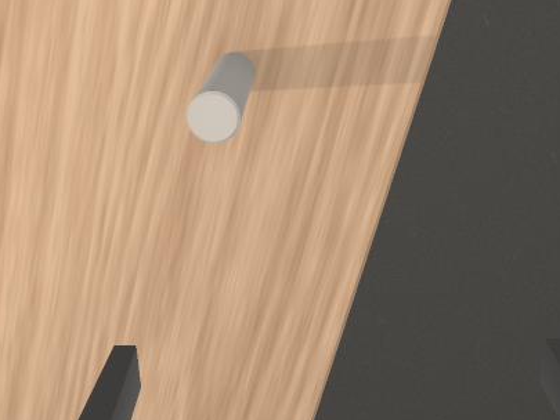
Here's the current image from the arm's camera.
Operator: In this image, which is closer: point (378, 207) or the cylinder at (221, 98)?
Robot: The cylinder at (221, 98).
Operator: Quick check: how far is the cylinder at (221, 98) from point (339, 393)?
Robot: 115 cm.
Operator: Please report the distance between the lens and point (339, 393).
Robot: 132 cm.
